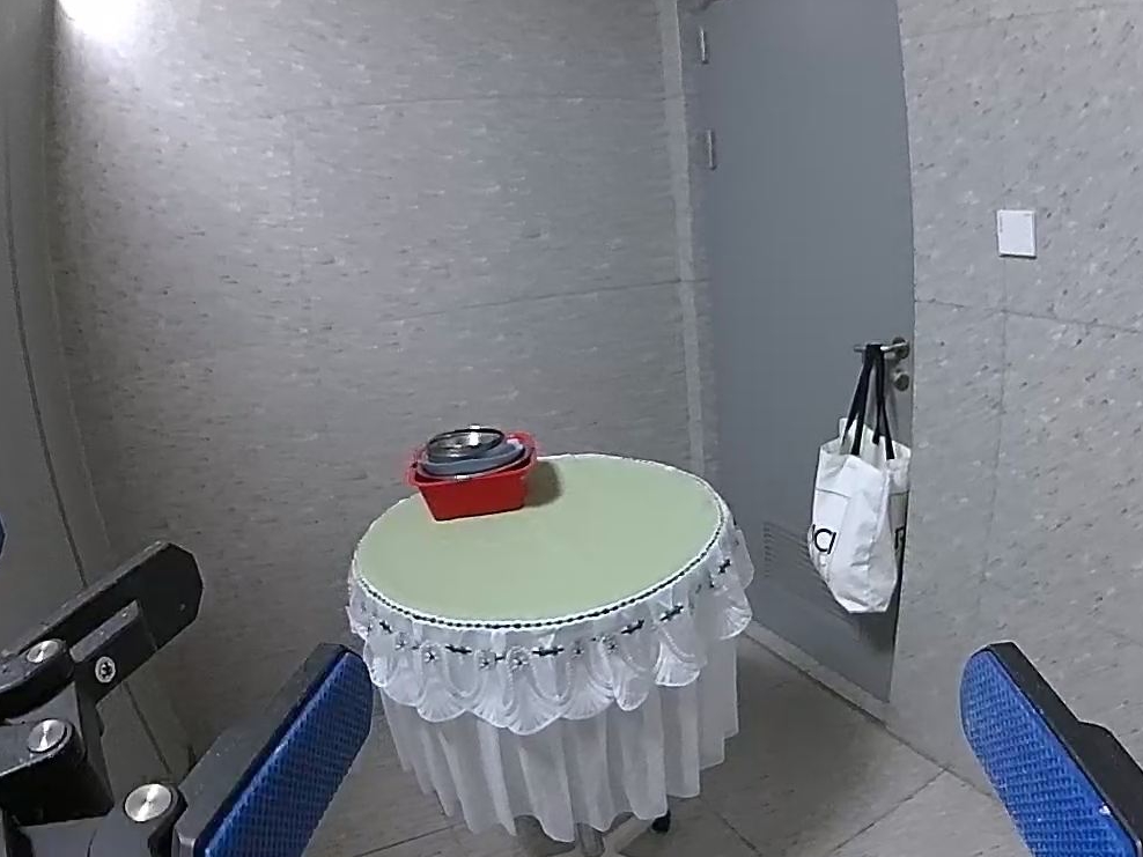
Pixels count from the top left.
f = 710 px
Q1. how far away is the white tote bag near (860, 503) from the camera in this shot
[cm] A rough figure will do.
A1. 163 centimeters

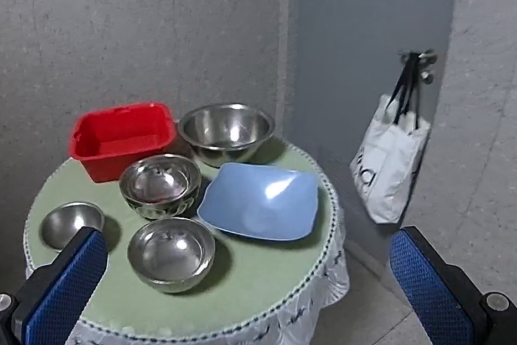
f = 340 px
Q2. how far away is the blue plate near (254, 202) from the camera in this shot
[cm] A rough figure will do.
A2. 58 centimeters

